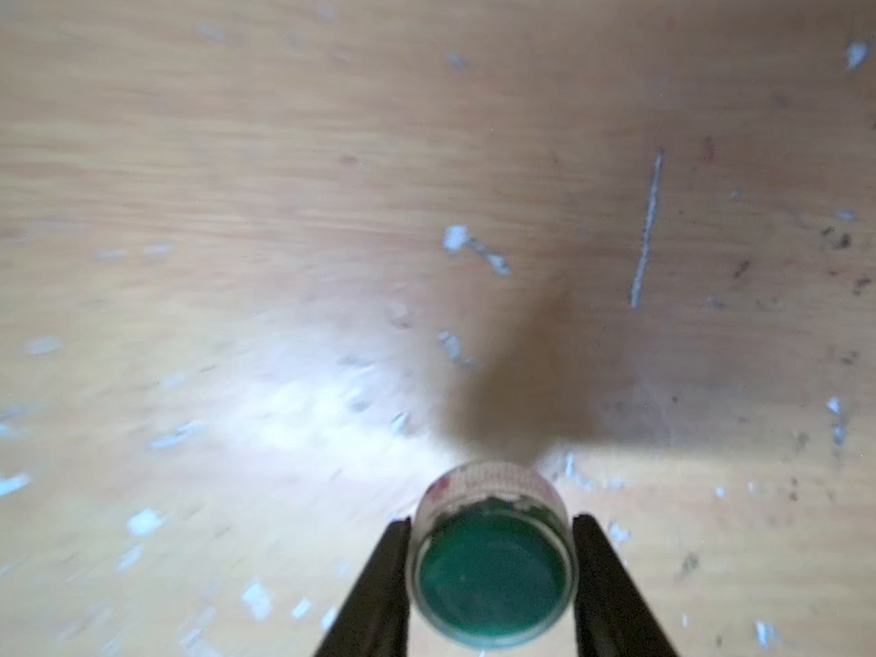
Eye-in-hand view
> How wide is the paint jar located at <490, 554> from the gripper's point of view in m?
0.029 m
